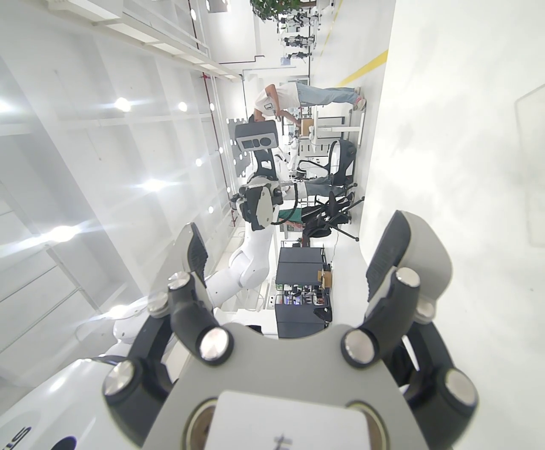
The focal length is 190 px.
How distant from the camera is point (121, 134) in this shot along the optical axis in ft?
11.034

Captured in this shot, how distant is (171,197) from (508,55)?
15.966 feet

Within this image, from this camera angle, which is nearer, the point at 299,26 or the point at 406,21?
the point at 406,21

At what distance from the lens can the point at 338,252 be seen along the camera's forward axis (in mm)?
3727

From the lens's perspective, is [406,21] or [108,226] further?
[108,226]

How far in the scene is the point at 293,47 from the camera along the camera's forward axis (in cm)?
527.7

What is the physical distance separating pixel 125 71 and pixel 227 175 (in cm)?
302.4

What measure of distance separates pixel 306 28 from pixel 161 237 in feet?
20.322

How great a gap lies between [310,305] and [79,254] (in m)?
4.330

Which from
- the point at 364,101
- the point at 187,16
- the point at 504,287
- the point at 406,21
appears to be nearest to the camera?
the point at 504,287

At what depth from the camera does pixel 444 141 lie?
22.7 cm

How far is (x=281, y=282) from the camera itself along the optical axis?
4.486 metres

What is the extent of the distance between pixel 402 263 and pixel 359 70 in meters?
3.429

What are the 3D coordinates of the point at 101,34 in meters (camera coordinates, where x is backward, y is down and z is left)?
(-3.055, -2.864, 3.048)

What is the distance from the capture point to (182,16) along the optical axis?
4.494 meters

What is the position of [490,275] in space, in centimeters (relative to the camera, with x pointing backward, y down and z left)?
(-17.1, 5.8, -18.2)

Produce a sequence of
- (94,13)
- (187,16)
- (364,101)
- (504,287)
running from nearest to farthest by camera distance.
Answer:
(504,287) < (364,101) < (94,13) < (187,16)

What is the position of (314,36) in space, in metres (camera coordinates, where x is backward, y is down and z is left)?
(-4.912, -4.509, -0.648)

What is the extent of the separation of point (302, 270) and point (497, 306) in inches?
182.77

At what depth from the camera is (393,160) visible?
351 mm

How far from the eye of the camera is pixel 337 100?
2541 mm

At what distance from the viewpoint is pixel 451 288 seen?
21.5 centimetres

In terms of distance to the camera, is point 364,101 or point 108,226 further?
point 108,226
